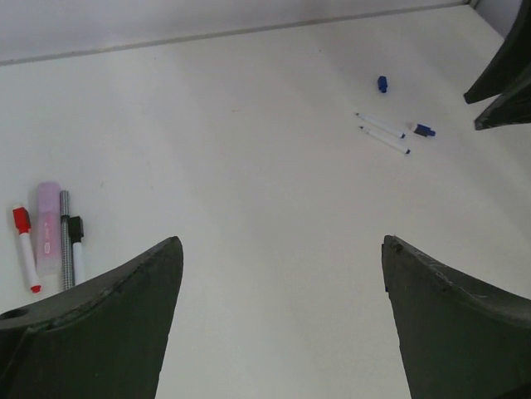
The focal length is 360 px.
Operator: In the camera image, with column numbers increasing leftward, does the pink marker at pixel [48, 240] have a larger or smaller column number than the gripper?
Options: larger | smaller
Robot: larger
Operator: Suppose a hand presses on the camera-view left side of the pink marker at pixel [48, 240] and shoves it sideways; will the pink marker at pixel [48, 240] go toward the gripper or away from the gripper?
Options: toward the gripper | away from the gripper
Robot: toward the gripper
